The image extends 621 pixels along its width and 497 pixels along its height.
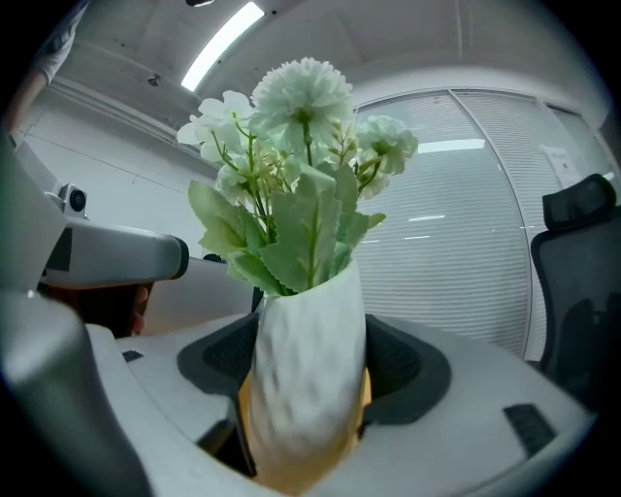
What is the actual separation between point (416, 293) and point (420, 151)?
79.2cm

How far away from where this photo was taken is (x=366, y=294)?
702 mm

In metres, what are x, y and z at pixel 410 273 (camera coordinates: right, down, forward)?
(0.470, 0.133, 0.609)

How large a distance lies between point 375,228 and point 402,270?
25.2 cm

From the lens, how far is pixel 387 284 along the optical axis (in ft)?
2.15

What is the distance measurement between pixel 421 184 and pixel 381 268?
1.631ft

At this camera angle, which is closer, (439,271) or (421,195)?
(439,271)

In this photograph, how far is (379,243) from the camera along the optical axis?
0.72 m

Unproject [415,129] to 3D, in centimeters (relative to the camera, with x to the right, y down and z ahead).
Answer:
(68.1, -75.2, 68.5)

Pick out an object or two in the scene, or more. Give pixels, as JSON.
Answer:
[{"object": "white vase", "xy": [306, 341]}]

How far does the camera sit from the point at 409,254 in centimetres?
62.7

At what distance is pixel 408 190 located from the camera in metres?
0.68

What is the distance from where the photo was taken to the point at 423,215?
24.37 inches

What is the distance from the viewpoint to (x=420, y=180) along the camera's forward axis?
64.6cm

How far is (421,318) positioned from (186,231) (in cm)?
288.3

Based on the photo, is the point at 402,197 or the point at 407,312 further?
the point at 402,197

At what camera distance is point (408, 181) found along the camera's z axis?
68.4cm

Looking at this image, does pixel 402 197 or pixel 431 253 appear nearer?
pixel 431 253
